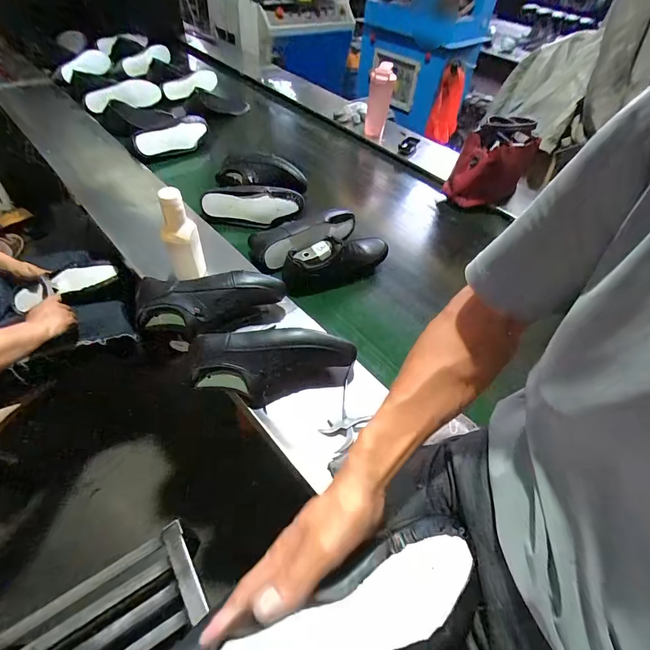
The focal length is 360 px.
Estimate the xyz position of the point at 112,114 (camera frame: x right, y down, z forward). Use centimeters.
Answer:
(-79.5, -79.0, 134.0)

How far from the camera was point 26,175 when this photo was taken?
67.03 inches

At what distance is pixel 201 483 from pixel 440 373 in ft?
3.70

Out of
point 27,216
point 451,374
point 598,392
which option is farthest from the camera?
point 27,216

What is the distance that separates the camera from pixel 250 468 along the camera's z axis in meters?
1.27

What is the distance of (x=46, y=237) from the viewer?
1.91 metres

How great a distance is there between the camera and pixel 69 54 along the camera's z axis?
1.63 meters

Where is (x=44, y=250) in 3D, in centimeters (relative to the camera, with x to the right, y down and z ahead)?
(-152.5, -40.7, 194.2)

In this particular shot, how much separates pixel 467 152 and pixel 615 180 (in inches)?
39.31

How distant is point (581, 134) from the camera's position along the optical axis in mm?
1307

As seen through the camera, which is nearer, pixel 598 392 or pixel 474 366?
pixel 598 392

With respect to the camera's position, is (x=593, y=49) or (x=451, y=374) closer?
(x=451, y=374)

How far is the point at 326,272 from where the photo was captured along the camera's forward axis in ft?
2.75

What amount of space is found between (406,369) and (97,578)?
94.0 centimetres

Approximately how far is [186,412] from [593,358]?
3.877ft

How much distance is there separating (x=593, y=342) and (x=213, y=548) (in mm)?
1169

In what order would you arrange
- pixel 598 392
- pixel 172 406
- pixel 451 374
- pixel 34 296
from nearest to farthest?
pixel 598 392, pixel 451 374, pixel 34 296, pixel 172 406

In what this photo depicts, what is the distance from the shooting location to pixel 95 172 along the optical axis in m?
1.42

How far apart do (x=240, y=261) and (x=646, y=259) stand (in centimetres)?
81.9

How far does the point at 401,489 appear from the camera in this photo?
0.40m

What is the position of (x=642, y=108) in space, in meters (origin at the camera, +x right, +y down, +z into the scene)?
(0.184, -0.126, 0.207)

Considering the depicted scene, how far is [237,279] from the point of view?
691mm

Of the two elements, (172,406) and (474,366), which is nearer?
(474,366)
